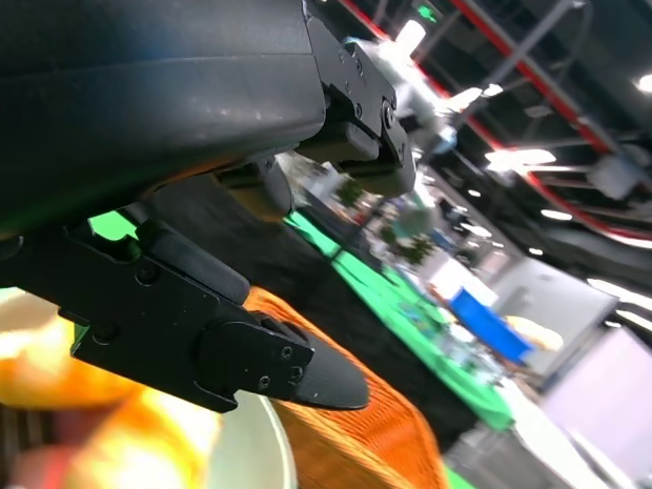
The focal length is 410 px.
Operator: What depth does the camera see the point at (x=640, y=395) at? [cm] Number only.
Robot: 301.5
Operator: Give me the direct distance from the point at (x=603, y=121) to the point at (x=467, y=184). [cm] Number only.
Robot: 187.5
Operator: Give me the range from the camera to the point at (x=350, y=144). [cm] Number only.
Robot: 10.3
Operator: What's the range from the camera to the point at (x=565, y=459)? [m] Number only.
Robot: 1.342
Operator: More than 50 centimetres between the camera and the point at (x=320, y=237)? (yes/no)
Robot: Yes
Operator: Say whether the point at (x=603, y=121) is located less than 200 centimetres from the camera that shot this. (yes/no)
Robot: No
